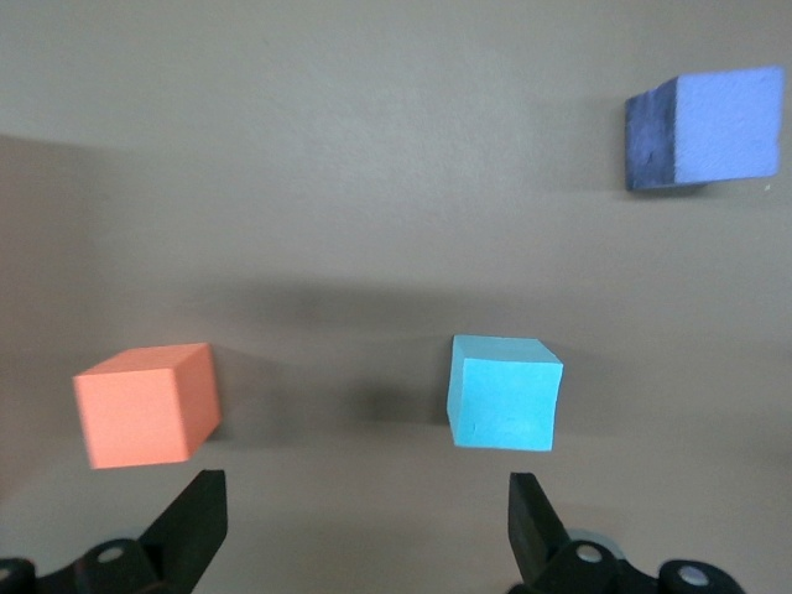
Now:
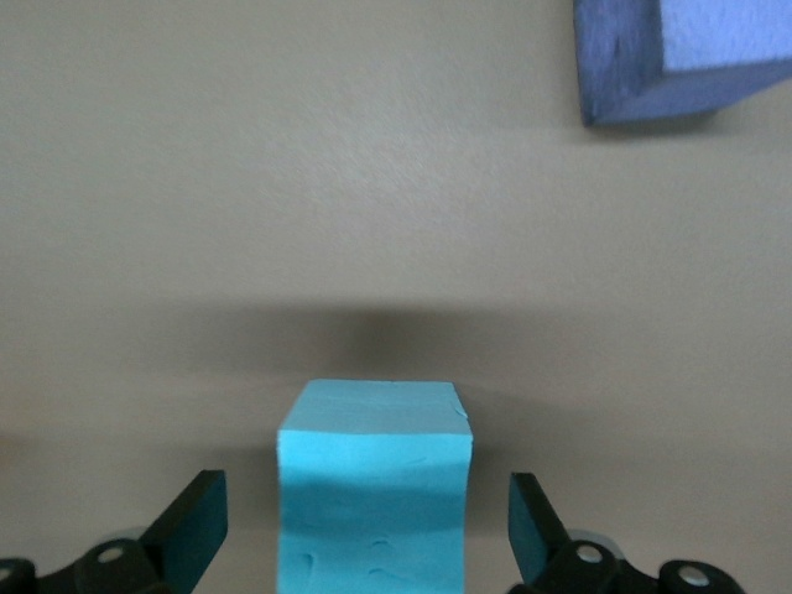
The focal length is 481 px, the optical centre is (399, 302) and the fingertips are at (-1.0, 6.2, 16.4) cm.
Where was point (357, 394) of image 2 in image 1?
[486, 343]
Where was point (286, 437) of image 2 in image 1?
[466, 361]
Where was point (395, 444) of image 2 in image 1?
[522, 367]
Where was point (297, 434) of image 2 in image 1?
[471, 360]
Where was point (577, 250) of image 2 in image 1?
[618, 264]
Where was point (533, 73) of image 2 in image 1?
[598, 157]
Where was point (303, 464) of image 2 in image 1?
[474, 376]
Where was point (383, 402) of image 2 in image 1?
[505, 347]
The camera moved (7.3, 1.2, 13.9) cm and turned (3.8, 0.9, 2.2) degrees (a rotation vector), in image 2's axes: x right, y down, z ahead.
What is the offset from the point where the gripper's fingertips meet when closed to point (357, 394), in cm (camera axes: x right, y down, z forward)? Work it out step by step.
Same point in image 1: (486, 343)
Lens distortion: small
Without the rotation = (486, 343) rotated by (-3.8, -0.9, -2.2) degrees = (481, 372)
Disparity in x = 481 - 357 = 124 px
Pixels from centre = 481 - 399 = 82 px
Depth = (focal length * move right - pixels from centre * move ahead) / disparity = (481 * 7.3 - 82 * 13.9) / 124 = (3511.3 - 1139.8) / 124 = 2371.5 / 124 = 19.1 cm
Right of the camera = (x - centre x) * depth / focal length = (357 - 399) * 19.1 / 481 = -1.7 cm
Down from the camera = (y - centre y) * depth / focal length = (394 - 302) * 19.1 / 481 = 3.7 cm
From the fingertips = (right, down, depth) - fingertips = (-1.7, 3.7, 19.1) - (-1.0, 6.2, 16.4) = (-0.7, -2.5, 2.7) cm
Between the fingers? no
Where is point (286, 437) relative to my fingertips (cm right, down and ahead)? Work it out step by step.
Same point in image 1: (466, 361)
Lens distortion: small
Without the rotation = (466, 361) rotated by (-3.8, -0.9, -2.2) degrees = (462, 391)
Disparity in x = 462 - 286 = 176 px
Pixels from centre = 462 - 399 = 63 px
Depth = (focal length * move right - pixels from centre * move ahead) / disparity = (481 * 7.3 - 63 * 13.9) / 176 = (3511.3 - 875.7) / 176 = 2635.6 / 176 = 15.0 cm
Right of the camera = (x - centre x) * depth / focal length = (286 - 399) * 15.0 / 481 = -3.5 cm
Down from the camera = (y - centre y) * depth / focal length = (437 - 302) * 15.0 / 481 = 4.2 cm
From the fingertips = (right, down, depth) - fingertips = (-3.5, 4.2, 15.0) - (-1.0, 6.2, 16.4) = (-2.5, -2.0, -1.4) cm
Between the fingers? no
